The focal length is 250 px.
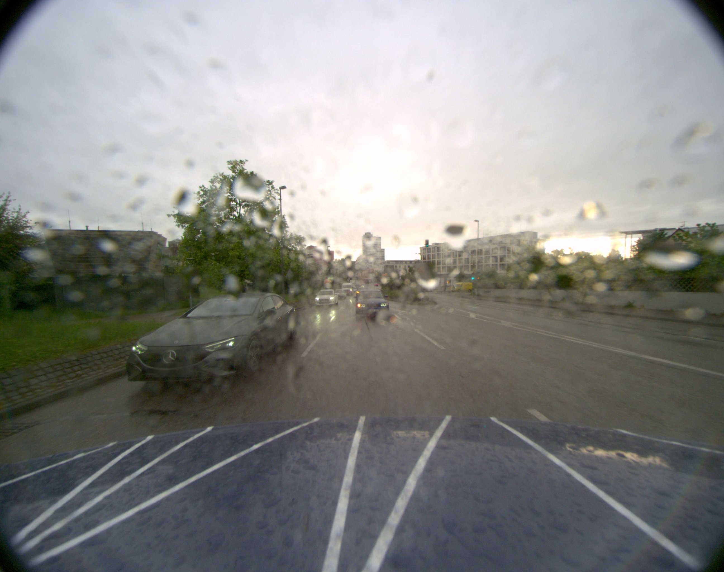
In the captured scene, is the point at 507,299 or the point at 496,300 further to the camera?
the point at 507,299

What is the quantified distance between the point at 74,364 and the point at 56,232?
1024 inches

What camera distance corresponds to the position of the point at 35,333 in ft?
20.0

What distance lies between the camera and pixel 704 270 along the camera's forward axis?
12.2 meters

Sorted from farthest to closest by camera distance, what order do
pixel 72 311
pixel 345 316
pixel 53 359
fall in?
pixel 72 311
pixel 345 316
pixel 53 359

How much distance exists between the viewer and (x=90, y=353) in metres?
5.25

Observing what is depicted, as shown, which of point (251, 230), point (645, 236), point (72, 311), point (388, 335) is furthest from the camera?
point (645, 236)

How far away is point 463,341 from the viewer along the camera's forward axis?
759 centimetres

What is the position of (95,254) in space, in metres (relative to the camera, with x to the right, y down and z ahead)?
(-22.43, -2.90, 21.29)

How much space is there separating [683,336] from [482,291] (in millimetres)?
25982

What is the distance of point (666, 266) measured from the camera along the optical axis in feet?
43.3

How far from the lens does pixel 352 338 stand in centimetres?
821

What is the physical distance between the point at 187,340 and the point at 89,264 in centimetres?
2641

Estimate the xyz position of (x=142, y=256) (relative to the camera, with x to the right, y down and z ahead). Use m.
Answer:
(-19.06, -2.81, 21.98)

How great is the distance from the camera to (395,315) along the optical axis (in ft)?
48.4

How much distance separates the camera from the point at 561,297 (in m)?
19.3

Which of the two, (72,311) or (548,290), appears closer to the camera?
(72,311)

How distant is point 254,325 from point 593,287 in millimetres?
21171

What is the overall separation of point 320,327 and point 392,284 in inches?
1001

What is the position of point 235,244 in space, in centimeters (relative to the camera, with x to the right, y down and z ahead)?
(-1338, -464, 2663)

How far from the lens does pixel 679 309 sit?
469 inches

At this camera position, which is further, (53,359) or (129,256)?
(129,256)

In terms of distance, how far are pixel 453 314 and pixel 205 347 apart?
1256cm
